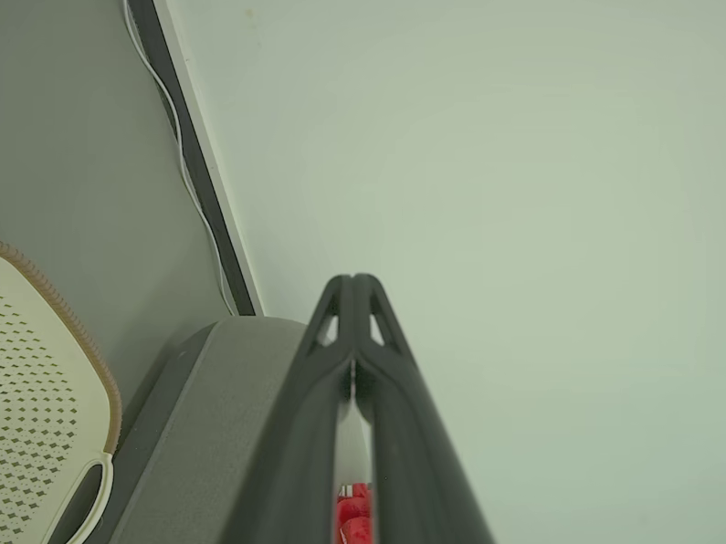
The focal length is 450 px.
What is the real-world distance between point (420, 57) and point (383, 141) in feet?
0.49

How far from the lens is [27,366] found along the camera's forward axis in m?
0.45

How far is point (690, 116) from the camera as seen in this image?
678mm

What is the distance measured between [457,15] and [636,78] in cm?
28.1

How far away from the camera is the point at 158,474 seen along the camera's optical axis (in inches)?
22.44

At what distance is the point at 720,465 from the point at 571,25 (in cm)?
111.6

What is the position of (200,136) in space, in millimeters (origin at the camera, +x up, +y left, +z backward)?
(257, 305, -819)

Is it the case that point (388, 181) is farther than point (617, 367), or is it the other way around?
point (617, 367)

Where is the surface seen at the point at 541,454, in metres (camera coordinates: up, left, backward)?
(-0.484, -0.477, -1.212)

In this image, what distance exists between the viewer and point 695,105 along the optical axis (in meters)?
0.67

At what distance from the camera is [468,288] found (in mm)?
943

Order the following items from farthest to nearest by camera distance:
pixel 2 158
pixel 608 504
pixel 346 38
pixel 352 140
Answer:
1. pixel 608 504
2. pixel 352 140
3. pixel 346 38
4. pixel 2 158

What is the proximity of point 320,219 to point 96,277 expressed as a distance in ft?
1.39

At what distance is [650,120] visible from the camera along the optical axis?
27.32 inches

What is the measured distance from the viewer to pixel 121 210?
691mm

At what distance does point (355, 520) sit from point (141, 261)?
52.7cm

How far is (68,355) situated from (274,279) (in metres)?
0.59

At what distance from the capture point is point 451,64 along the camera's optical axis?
699 mm

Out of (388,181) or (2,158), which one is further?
(388,181)

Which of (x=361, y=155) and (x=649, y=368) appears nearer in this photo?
(x=361, y=155)

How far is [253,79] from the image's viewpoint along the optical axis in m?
0.76

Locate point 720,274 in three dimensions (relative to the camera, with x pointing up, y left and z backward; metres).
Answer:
(-0.004, -0.642, -0.816)

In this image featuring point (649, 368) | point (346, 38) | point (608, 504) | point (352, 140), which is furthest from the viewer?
point (608, 504)
